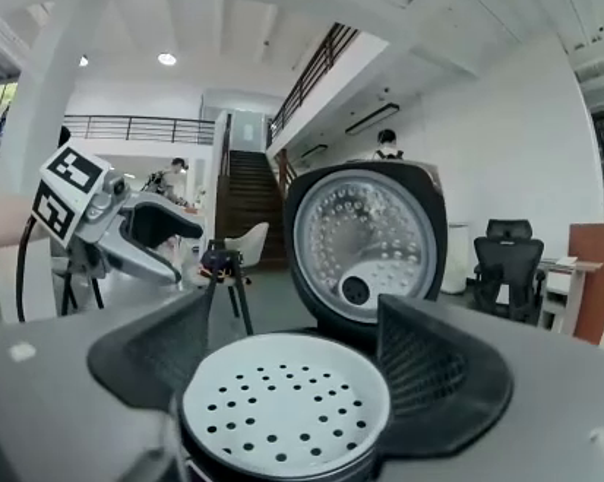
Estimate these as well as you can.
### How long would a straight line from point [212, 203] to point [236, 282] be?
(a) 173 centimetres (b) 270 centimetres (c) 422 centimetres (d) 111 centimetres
(a) 173 centimetres

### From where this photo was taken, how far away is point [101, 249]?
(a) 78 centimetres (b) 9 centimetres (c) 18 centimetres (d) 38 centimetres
(c) 18 centimetres

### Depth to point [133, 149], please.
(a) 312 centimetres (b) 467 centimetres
(b) 467 centimetres

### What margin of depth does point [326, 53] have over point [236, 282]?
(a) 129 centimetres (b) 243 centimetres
(a) 129 centimetres

